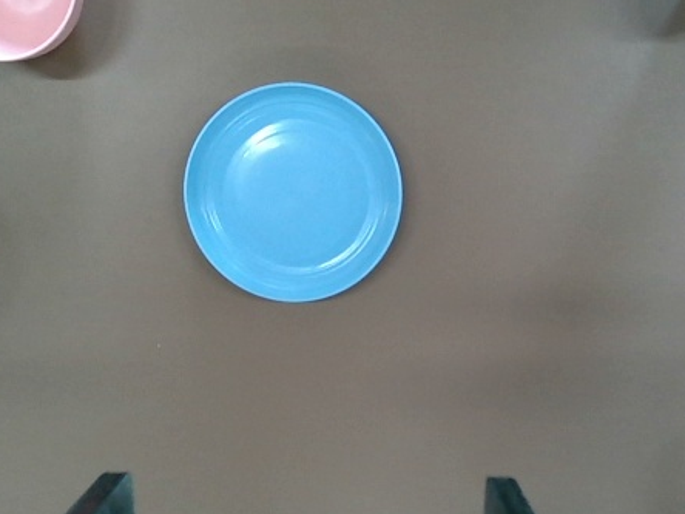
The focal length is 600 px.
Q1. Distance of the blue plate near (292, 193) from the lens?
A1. 56.7 cm.

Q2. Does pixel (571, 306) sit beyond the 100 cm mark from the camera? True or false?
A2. False.

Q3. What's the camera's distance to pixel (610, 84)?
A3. The depth is 55.4 cm.

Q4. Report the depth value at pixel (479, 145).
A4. 56.4 cm.

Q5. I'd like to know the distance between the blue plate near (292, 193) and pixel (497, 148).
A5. About 19.8 cm, straight-line.

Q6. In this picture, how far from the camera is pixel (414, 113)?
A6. I'd estimate 55.9 cm.

